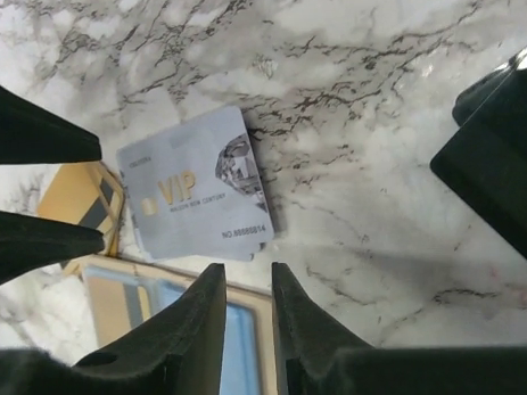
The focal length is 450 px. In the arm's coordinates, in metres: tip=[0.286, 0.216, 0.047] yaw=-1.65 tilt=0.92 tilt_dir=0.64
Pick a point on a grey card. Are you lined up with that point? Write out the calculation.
Grey card: pixel (190, 178)
Where the gripper would land if it went straight down: (305, 250)
Gap right in the picture ≈ -0.055 m
Gap up in the picture ≈ 0.025 m
Picture right, in the arm's axes = (cos(yaw), sin(yaw)) = (cos(-1.65), sin(-1.65)) = (-0.079, -0.997)
Picture up, in the arm's axes = (-sin(yaw), cos(yaw)) = (0.997, -0.079)
Move = gap right * picture right + gap up * picture up = -0.055 * (-0.079, -0.997) + 0.025 * (0.997, -0.079) = (0.029, 0.053) m
Target = tip + move = (0.286, 0.216) + (0.029, 0.053) = (0.315, 0.269) m
Length of the move = sqrt(0.029^2 + 0.053^2) = 0.060 m
Lined up (within 0.02 m)? 0.060 >= 0.02, so no
